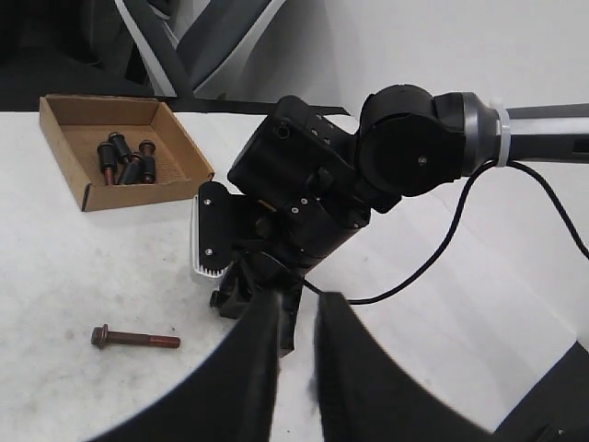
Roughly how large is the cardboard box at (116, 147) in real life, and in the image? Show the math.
Actual size: about 15.8 cm
Edge pixels: (53, 155), (189, 138)
Size in pixels = sqrt((189 - 53)^2 + (155 - 138)^2) = 137 px
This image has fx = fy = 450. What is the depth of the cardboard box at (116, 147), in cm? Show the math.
Depth = focal length * actual size / size in pixels = 450 * 15.8 / 137 = 51.9 cm
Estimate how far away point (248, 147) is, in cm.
31.6
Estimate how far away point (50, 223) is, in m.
0.456
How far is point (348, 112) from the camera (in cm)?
101.1
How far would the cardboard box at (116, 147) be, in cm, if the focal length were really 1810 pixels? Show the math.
Depth = focal length * actual size / size in pixels = 1810 * 15.8 / 137 = 208.7 cm
